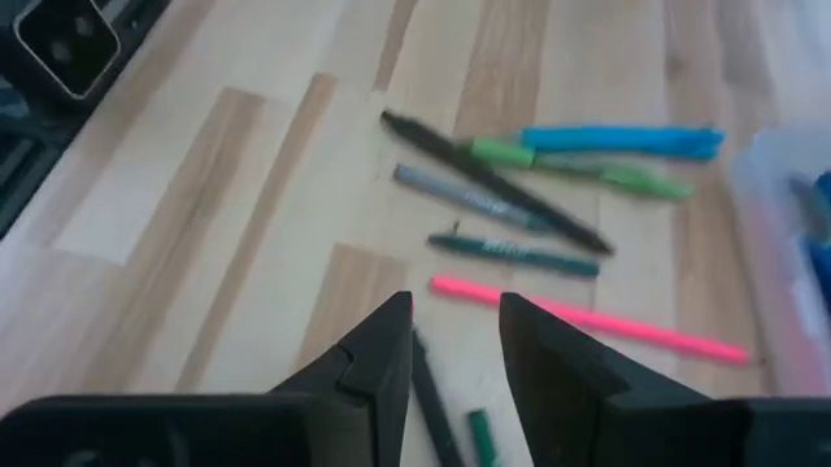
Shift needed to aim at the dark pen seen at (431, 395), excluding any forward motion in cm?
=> left: 0.4, then down: 7.4
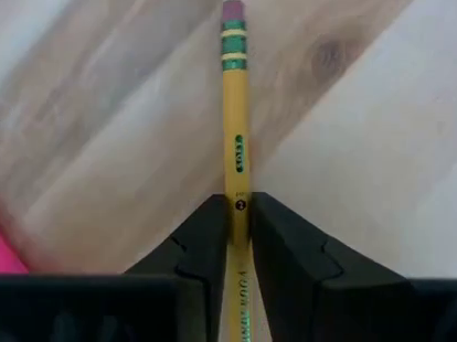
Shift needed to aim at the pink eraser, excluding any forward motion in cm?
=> left: 0.2, then up: 5.7
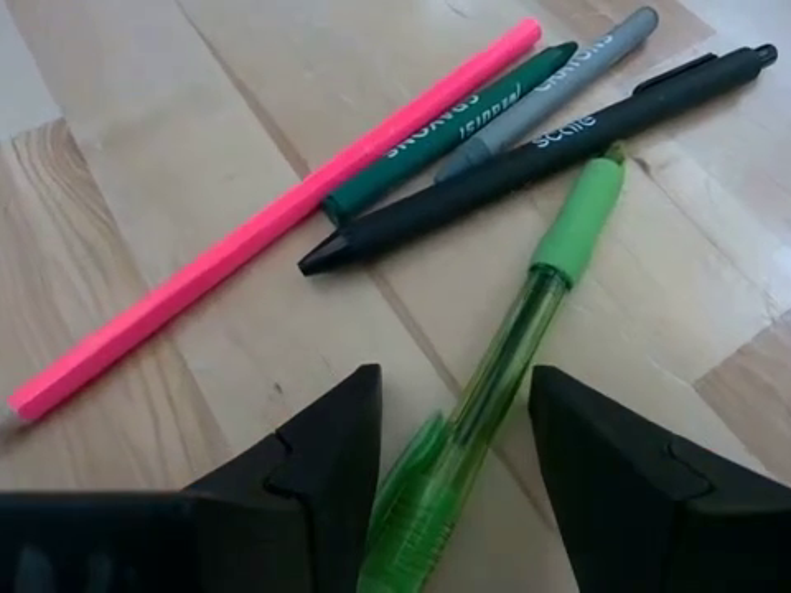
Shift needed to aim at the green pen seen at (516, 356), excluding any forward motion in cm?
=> right: 1.2, then up: 0.6
